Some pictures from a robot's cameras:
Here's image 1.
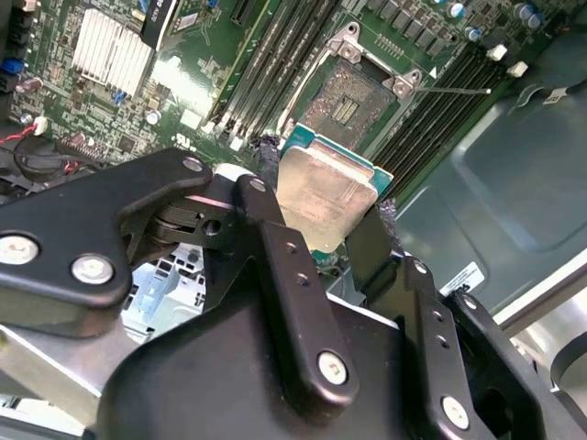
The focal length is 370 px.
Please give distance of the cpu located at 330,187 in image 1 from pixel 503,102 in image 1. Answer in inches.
approx 7.9 in
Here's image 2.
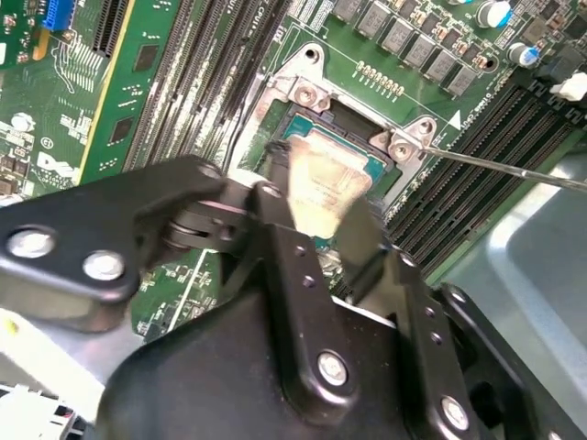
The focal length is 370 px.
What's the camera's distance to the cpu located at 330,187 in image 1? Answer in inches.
5.6 in, roughly.
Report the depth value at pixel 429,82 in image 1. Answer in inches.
That's 10.2 in.
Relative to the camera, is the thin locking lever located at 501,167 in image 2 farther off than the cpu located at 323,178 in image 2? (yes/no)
No
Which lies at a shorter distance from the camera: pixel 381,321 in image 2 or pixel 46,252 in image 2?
Pixel 46,252 in image 2 is nearer.
